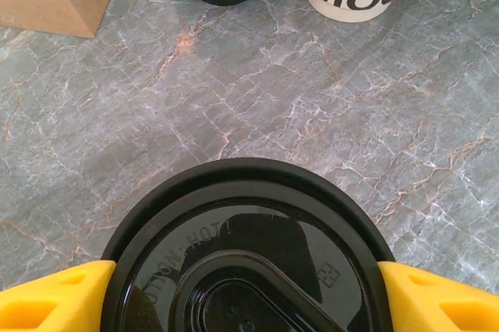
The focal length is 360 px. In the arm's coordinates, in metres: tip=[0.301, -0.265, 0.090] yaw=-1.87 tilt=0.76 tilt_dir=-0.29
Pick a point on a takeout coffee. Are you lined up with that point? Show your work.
Takeout coffee: at (247, 295)
Where the gripper would land if lowered straight down: (245, 282)
Offset right in the picture ≈ 0.001 m
Offset up in the picture ≈ -0.003 m
Picture right, in the arm's axes = (cos(yaw), sin(yaw)) = (cos(-1.87), sin(-1.87)) = (-0.295, -0.956)
Picture up, in the arm's axes = (-sin(yaw), cos(yaw)) = (0.956, -0.295)
Move = offset right × picture right + offset up × picture up = 0.001 × (-0.295, -0.956) + (-0.003) × (0.956, -0.295) = (-0.003, 0.000) m
Target = tip + move = (0.301, -0.265) + (-0.003, 0.000) = (0.298, -0.265) m
Distance to move = √((-0.003)² + 0.000²) = 0.003 m
Lined up (within 0.02 m)? 0.003 < 0.02, so yes
